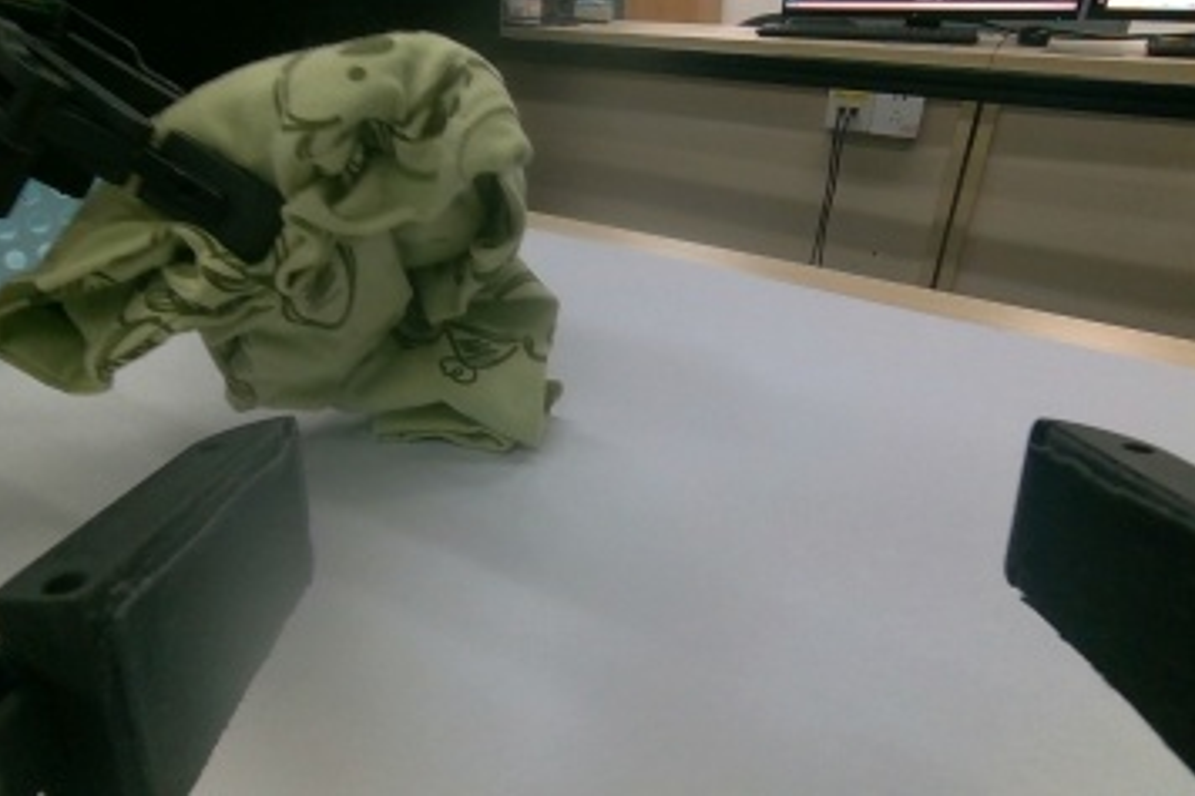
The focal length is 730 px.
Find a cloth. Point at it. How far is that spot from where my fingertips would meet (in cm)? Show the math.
Where the fingertips would meet: pixel (647, 432), depth: about 11.2 cm
Cloth: pixel (384, 320), depth: about 25.5 cm
Forward = object depth - fingertip depth = 25.5 - 11.2 = 14.3 cm
Right of the fingertips: about -8.0 cm
Down from the fingertips: about -3.1 cm
Distance = sqrt(forward^2 + right^2 + down^2) = sqrt(14.3^2 + (-8.0)^2 + (-3.1)^2) = 16.7 cm
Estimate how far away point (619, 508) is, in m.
0.259
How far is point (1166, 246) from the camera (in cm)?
122.3
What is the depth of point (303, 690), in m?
0.194
